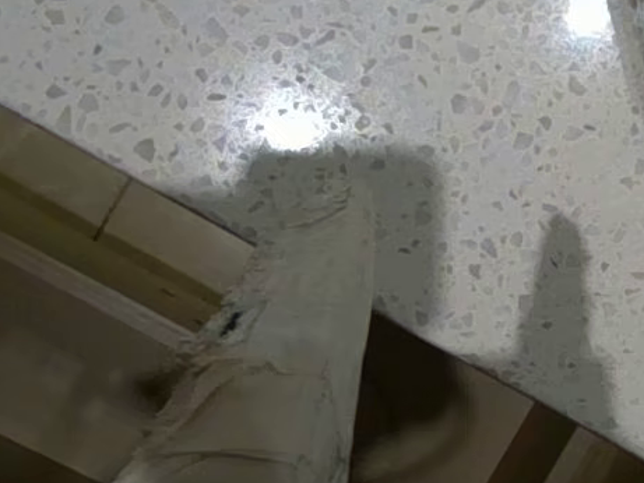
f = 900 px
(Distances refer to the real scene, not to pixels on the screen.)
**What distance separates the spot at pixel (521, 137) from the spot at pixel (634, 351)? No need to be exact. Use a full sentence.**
Taking depth into account, the spot at pixel (521, 137) and the spot at pixel (634, 351) are 0.06 m apart.

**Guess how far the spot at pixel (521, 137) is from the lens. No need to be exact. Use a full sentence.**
From where the picture was taken, the spot at pixel (521, 137) is about 0.22 m away.

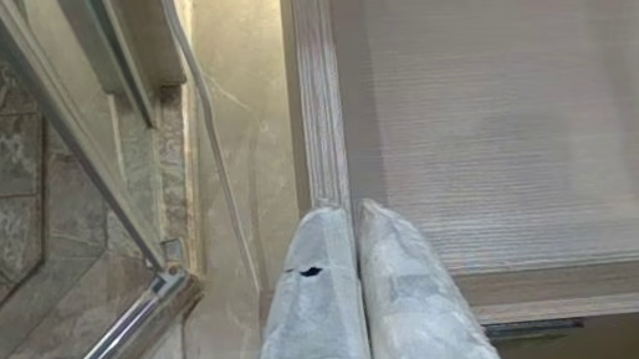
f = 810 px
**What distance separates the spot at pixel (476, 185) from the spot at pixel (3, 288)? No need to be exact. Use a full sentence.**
Taking depth into account, the spot at pixel (476, 185) and the spot at pixel (3, 288) are 0.25 m apart.

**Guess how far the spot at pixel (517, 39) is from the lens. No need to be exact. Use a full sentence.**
From where the picture was taken, the spot at pixel (517, 39) is about 0.30 m away.

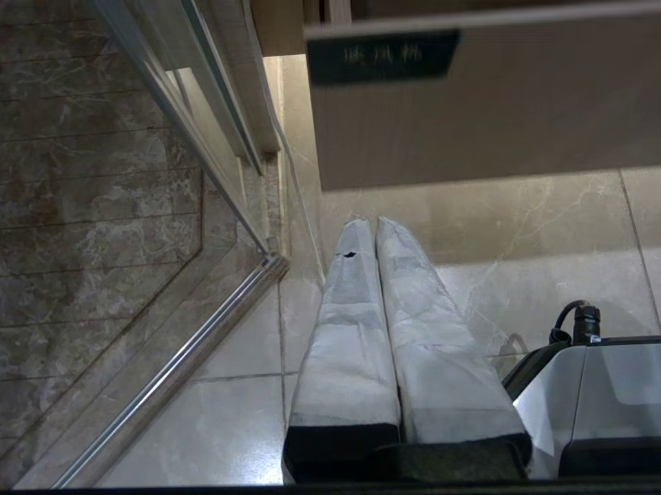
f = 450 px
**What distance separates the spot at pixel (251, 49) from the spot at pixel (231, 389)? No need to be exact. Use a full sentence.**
Taking depth into account, the spot at pixel (251, 49) and the spot at pixel (231, 389) are 0.27 m apart.

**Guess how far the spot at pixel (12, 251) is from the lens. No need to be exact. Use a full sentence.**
From where the picture was taken, the spot at pixel (12, 251) is about 0.40 m away.

